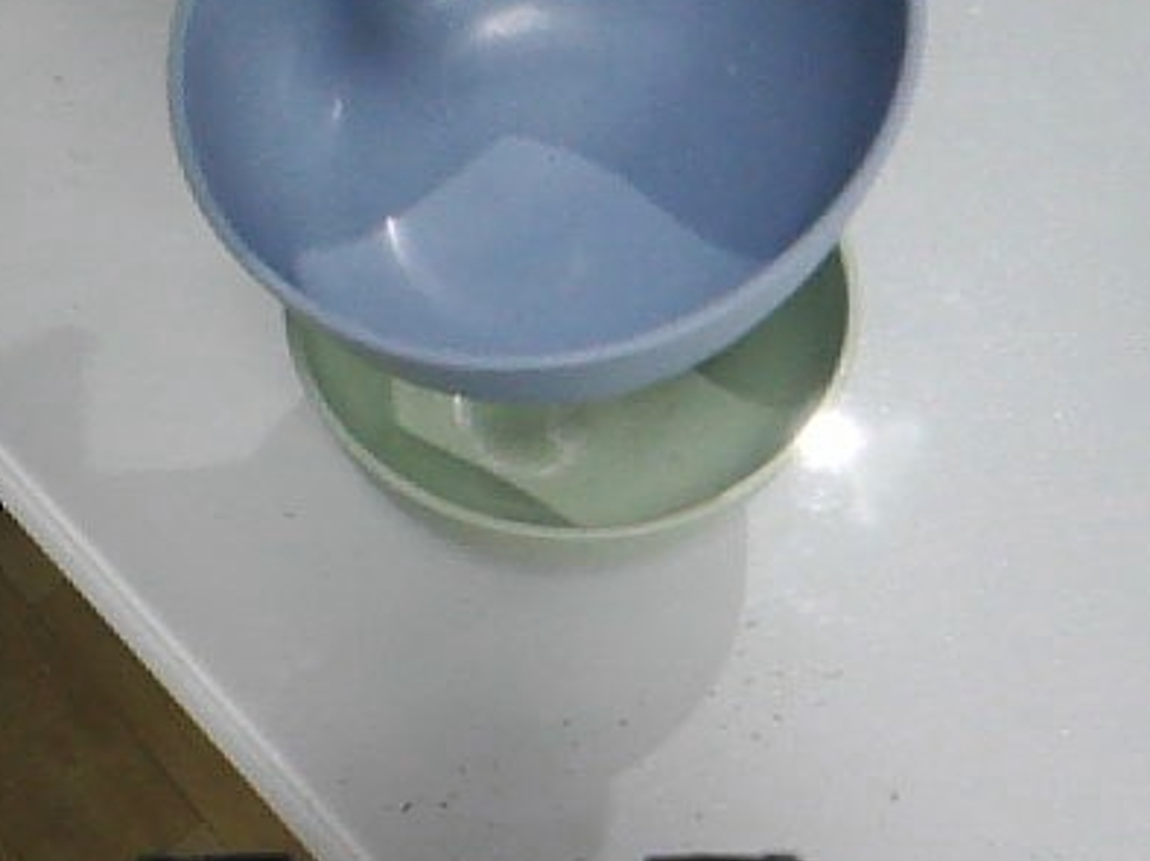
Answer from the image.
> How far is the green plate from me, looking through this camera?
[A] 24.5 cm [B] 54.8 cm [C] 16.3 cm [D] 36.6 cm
D
